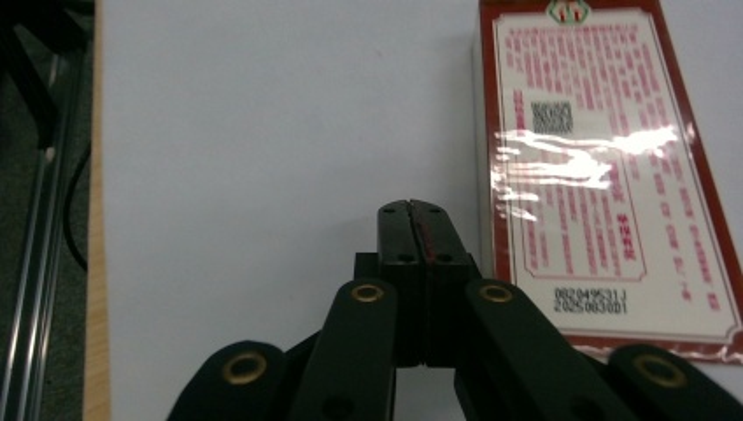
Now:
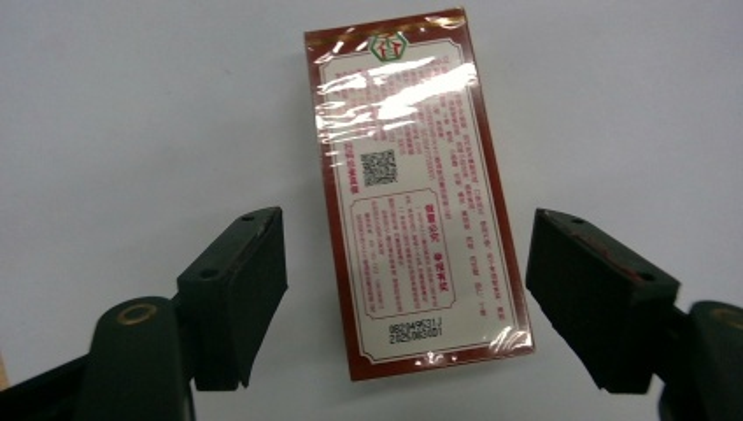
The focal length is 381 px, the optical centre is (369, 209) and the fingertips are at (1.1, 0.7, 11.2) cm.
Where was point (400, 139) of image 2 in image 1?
[578, 93]
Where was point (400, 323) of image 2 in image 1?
[569, 288]
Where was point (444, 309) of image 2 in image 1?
[630, 281]
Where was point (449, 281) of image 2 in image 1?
[637, 249]
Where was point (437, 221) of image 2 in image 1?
[621, 180]
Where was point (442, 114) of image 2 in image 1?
[629, 76]
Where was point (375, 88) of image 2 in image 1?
[552, 48]
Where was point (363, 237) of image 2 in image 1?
[528, 183]
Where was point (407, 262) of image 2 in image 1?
[582, 218]
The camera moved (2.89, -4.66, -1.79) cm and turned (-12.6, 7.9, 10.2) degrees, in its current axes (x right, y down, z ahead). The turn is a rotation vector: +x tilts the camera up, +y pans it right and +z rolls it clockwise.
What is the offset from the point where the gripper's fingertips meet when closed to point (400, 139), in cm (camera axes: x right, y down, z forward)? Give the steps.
Match in image 1: (578, 93)
Lens distortion: small
Without the rotation = (578, 93) rotated by (12.6, -7.9, -10.2) degrees = (500, -29)
Shift in y = -29 − 139 = -168 px
Pixels from centre = -29 − 209 = -238 px
Depth = (focal length × move down − pixels from centre × move ahead) ÷ shift = (381 × (-4.66) − (-238) × (-1.79)) ÷ (-168) = (-1775.46 − 426.02) ÷ (-168) = -2201.48 ÷ (-168) = 13.1 cm
Right of the camera = (x − centre x) × depth ÷ focal length = (400 − 369) × 13.1 ÷ 381 = 1.1 cm
Down from the camera = (y − centre y) × depth ÷ focal length = (139 − 209) × 13.1 ÷ 381 = -2.4 cm
Offset = (right, down, depth) − fingertips = (1.1, -2.4, 13.1) − (1.1, 0.7, 11.2) = (0.0, -3.1, 1.9) cm
Would the fingertips close on that exact spot? no
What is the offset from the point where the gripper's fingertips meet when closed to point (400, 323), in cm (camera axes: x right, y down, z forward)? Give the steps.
Match in image 1: (569, 288)
Lens distortion: small
Without the rotation = (569, 288) rotated by (12.6, -7.9, -10.2) degrees = (507, 172)
Shift in y = 172 − 323 = -151 px
Pixels from centre = 172 − 209 = -37 px
Depth = (focal length × move down − pixels from centre × move ahead) ÷ shift = (381 × (-4.66) − (-37) × (-1.79)) ÷ (-151) = (-1775.46 − 66.23) ÷ (-151) = -1841.69 ÷ (-151) = 12.2 cm
Right of the camera = (x − centre x) × depth ÷ focal length = (400 − 369) × 12.2 ÷ 381 = 1.0 cm
Down from the camera = (y − centre y) × depth ÷ focal length = (323 − 209) × 12.2 ÷ 381 = 3.7 cm
Offset = (right, down, depth) − fingertips = (1.0, 3.7, 12.2) − (1.1, 0.7, 11.2) = (-0.1, 3.0, 1.0) cm
Would the fingertips close on that exact spot? no
